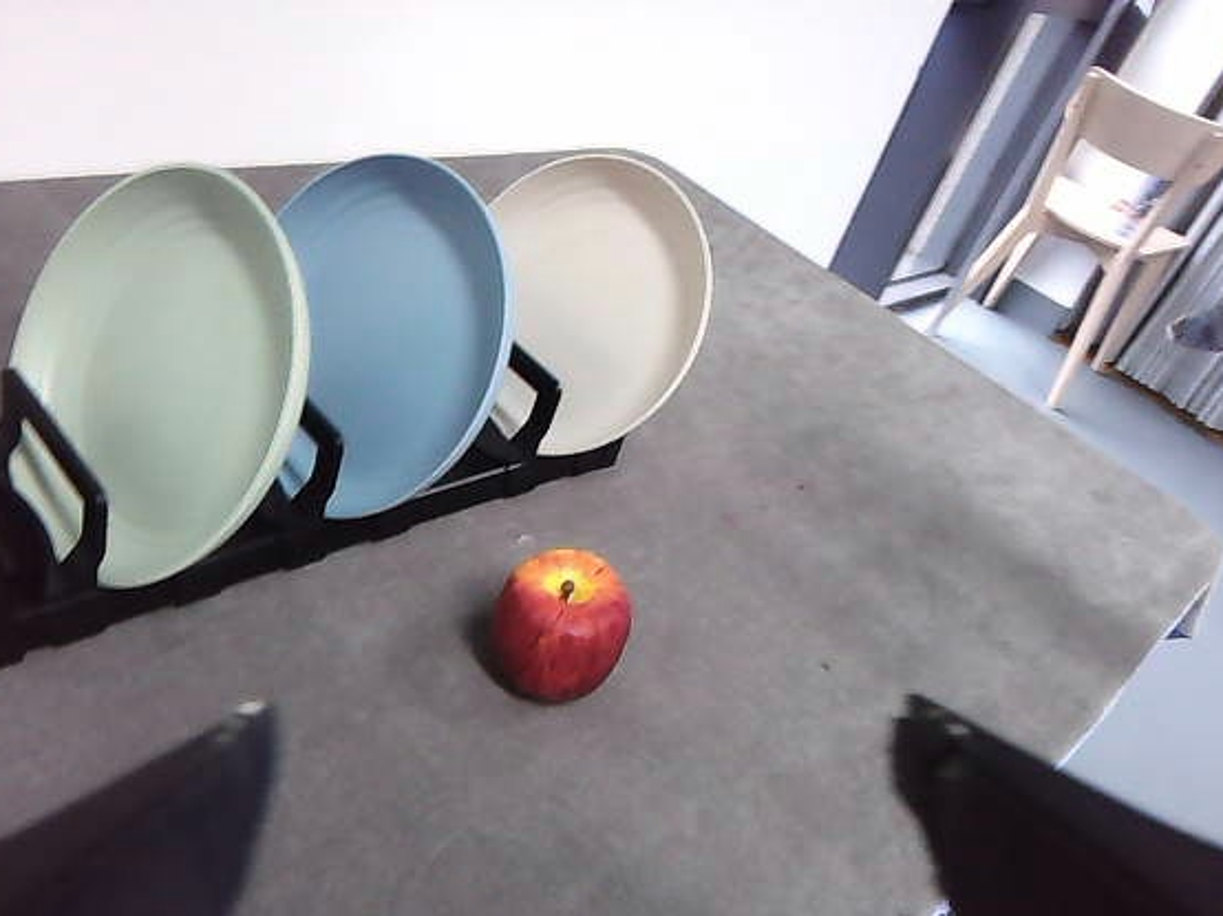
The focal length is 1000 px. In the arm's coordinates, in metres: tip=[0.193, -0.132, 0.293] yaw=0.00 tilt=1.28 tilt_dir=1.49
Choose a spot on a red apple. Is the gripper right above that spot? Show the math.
Red apple: pixel (566, 605)
Spot straight below the gripper: below the picture
Gap right in the picture ~ 0.050 m
Gap up in the picture ~ 0.283 m
Picture right, in the arm's axes = (cos(yaw), sin(yaw)) = (cos(0.00), sin(0.00)) = (1.000, 0.000)
Picture up, in the arm's axes = (-sin(yaw), cos(yaw)) = (0.000, 1.000)
Move = gap right * picture right + gap up * picture up = 0.050 * (1.000, 0.000) + 0.283 * (0.000, 1.000) = (0.050, 0.283) m
New position = tip + move = (0.193, -0.132) + (0.050, 0.283) = (0.243, 0.151) m
Distance to move = sqrt(0.050**2 + 0.283**2) = 0.287 m
Lined up (within 0.02 m)? 0.287 >= 0.02, so no
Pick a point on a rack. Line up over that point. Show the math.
Rack: pixel (27, 601)
Spot straight below the gripper: below the picture
Gap right in the picture ~ -0.194 m
Gap up in the picture ~ 0.256 m
Picture right, in the arm's axes = (cos(yaw), sin(yaw)) = (cos(0.00), sin(0.00)) = (1.000, 0.000)
Picture up, in the arm's axes = (-sin(yaw), cos(yaw)) = (0.000, 1.000)
Move = gap right * picture right + gap up * picture up = -0.194 * (1.000, 0.000) + 0.256 * (0.000, 1.000) = (-0.194, 0.256) m
New position = tip + move = (0.193, -0.132) + (-0.194, 0.256) = (-0.001, 0.124) m
Distance to move = sqrt((-0.194)**2 + 0.256**2) = 0.321 m
Lined up before moving (within 0.02 m)? 0.321 >= 0.02, so no
